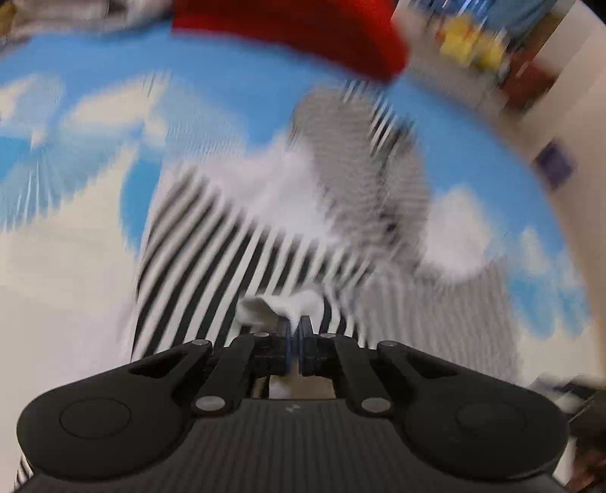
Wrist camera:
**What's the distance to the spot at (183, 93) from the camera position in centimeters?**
35.2

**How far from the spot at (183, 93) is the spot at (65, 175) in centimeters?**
21.7

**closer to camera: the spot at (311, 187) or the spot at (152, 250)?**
spot at (152, 250)

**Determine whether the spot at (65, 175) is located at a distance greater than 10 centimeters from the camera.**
Yes

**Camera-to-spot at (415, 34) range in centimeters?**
84.1

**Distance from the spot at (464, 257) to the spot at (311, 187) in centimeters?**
25.7

